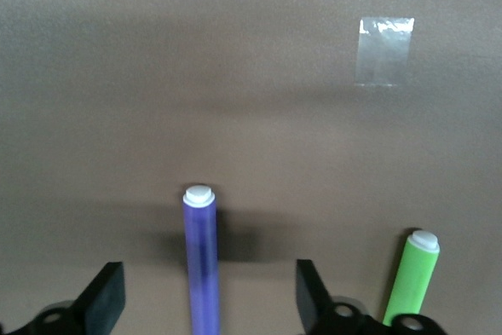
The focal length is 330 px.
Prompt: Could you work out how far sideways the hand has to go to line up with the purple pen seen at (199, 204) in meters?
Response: Left 0.005 meters.

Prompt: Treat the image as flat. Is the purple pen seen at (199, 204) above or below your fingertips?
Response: Above.

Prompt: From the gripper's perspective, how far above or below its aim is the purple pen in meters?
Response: Up 0.035 meters.

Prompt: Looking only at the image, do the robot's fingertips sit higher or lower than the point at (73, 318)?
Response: Higher.

